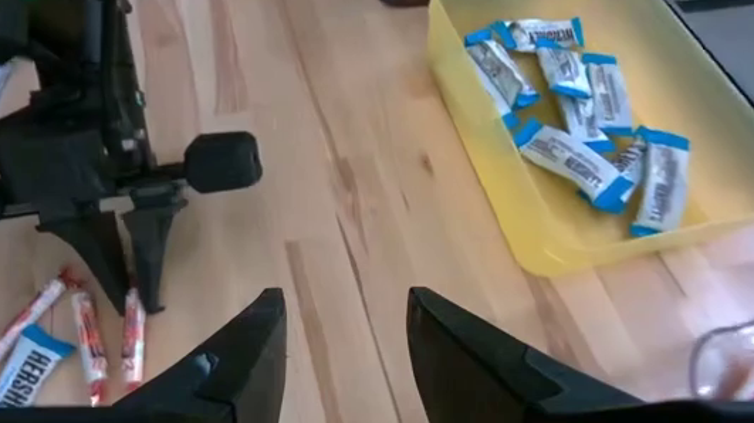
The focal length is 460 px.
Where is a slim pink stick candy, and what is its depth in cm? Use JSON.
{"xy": [47, 295], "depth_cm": 30.7}
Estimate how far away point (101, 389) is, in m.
0.287
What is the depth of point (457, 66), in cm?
35.8
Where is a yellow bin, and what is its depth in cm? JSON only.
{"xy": [574, 249], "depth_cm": 27.5}
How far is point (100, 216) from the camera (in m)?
0.296
